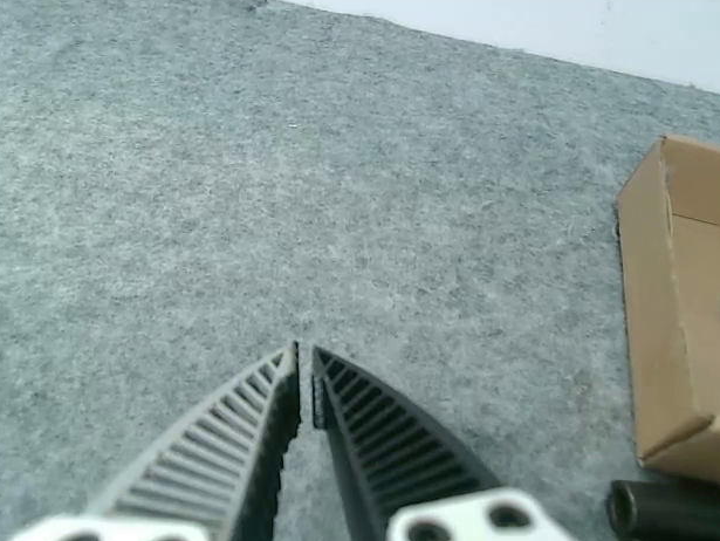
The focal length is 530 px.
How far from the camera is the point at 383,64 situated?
14.24 inches

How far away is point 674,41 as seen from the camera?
40.8 cm

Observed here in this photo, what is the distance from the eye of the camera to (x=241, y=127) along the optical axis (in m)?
0.310

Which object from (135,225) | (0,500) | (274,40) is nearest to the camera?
(0,500)

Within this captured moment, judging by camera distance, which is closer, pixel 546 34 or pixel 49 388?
pixel 49 388

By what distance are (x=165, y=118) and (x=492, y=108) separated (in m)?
0.202

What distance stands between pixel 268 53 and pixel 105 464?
0.273 meters

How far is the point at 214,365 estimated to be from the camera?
0.216 metres

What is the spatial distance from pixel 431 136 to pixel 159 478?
10.83 inches

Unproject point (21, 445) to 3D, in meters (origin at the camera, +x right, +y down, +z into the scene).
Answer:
(-0.123, 0.064, 0.191)

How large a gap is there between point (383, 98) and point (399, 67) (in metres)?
0.038

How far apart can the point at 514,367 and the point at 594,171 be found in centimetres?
15.3

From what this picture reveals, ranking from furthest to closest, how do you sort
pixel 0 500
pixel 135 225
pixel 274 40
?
pixel 274 40, pixel 135 225, pixel 0 500

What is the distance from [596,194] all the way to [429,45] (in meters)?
0.162

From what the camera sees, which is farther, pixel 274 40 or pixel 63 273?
pixel 274 40

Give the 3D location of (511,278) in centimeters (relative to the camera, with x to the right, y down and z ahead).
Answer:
(7.4, 0.4, 25.9)

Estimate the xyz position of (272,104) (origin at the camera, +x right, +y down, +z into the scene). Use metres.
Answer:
(-0.054, -0.101, 0.326)

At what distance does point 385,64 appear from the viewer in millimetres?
362

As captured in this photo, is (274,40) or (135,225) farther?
(274,40)

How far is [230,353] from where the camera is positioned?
22.0cm

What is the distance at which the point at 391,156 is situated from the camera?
308mm

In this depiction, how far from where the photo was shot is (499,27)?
418 millimetres

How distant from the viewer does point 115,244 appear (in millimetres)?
248
